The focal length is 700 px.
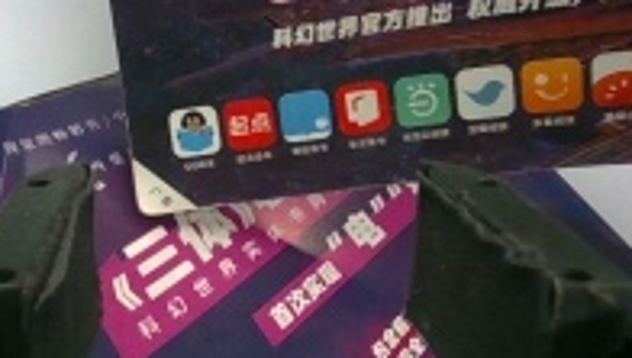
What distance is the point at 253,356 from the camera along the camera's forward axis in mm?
170

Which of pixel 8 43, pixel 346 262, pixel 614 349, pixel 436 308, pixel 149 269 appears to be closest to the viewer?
pixel 614 349

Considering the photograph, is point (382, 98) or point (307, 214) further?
point (307, 214)

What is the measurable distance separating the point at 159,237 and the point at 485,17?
0.311 feet

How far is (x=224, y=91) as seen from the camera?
17.6cm

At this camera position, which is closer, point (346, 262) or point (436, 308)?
point (436, 308)

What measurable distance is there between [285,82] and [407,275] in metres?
0.07

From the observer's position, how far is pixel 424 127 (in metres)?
0.18

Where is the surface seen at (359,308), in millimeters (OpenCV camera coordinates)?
(11, 34, 190)

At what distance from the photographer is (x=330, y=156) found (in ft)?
0.59

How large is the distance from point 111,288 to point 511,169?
0.331 ft

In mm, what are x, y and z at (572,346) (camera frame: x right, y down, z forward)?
(26, 17, 76)

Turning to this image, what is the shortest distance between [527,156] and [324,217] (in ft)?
0.18

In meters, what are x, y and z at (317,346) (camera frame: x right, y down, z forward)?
(0.000, 0.042, 0.179)

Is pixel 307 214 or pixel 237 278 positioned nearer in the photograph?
pixel 237 278

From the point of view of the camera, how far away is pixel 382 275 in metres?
0.20

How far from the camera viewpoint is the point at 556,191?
0.799 feet

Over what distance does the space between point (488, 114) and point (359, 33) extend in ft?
0.12

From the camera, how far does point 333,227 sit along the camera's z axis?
20.1cm

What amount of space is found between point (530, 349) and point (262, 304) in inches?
4.20

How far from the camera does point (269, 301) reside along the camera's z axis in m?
0.18

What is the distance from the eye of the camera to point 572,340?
0.08 metres

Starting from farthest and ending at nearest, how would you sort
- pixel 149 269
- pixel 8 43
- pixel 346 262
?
pixel 8 43
pixel 346 262
pixel 149 269
